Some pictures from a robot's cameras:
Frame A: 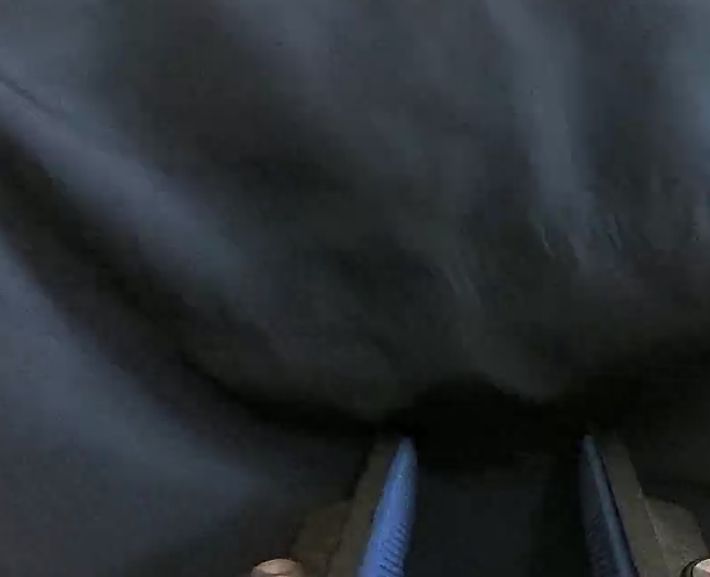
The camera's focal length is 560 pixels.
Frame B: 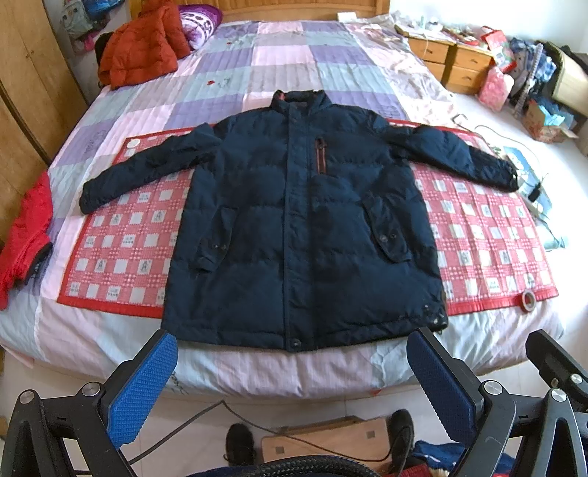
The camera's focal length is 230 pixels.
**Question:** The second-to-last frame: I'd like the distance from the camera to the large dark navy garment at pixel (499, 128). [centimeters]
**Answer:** 11.3 centimetres, roughly.

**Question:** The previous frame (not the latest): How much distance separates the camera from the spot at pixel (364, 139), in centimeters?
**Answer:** Roughly 11.8 centimetres from the viewpoint.

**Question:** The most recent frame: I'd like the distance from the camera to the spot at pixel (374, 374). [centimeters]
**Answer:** The camera is 34.2 centimetres from the spot at pixel (374, 374).

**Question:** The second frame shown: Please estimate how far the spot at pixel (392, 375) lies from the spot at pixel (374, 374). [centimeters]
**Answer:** Roughly 3.5 centimetres in a straight line.

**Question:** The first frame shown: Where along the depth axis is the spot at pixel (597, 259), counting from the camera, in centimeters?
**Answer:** Somewhere near 10.9 centimetres.

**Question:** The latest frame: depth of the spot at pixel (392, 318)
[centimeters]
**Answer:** Roughly 34.3 centimetres.

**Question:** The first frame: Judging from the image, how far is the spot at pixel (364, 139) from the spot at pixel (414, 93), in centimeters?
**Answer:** ~1.4 centimetres

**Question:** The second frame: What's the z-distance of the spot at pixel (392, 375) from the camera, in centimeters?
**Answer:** 33.7 centimetres from the camera.

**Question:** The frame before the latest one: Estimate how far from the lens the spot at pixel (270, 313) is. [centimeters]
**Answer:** It's roughly 12.9 centimetres from the lens.

